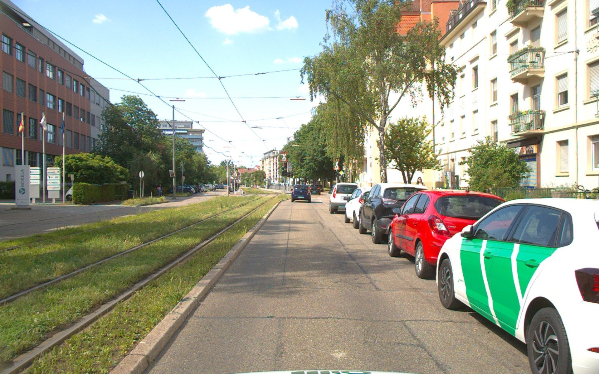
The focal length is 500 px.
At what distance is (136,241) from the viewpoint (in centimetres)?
1300

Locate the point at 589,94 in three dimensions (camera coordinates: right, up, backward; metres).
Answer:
(13.46, 4.03, -23.76)

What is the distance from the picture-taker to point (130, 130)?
69.3 m

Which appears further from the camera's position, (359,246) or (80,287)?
(359,246)

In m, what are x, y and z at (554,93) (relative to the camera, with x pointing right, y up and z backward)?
(13.26, 4.58, -26.74)

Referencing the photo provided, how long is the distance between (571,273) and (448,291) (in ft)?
9.20

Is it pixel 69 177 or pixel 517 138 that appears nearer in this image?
pixel 517 138

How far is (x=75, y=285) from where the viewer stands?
7.38 m

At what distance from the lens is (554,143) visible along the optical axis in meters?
26.8

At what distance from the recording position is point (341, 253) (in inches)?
450

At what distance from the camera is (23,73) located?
2517 inches

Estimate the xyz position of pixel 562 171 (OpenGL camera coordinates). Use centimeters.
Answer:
(1352, 61, -2637)

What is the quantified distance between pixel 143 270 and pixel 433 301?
4.83 meters

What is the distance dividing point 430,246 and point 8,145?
208 feet

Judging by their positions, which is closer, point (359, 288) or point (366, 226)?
point (359, 288)

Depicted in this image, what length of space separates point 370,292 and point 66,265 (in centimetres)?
531

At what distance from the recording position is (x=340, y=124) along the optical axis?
38268mm

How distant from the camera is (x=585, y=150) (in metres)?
24.0

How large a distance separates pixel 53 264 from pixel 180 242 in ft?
11.8

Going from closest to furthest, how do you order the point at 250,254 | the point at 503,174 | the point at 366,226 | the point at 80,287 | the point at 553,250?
the point at 553,250
the point at 80,287
the point at 250,254
the point at 366,226
the point at 503,174

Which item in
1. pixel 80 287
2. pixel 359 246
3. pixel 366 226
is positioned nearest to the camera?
pixel 80 287

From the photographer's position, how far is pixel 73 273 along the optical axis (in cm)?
829

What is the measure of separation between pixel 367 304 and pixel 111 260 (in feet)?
18.2
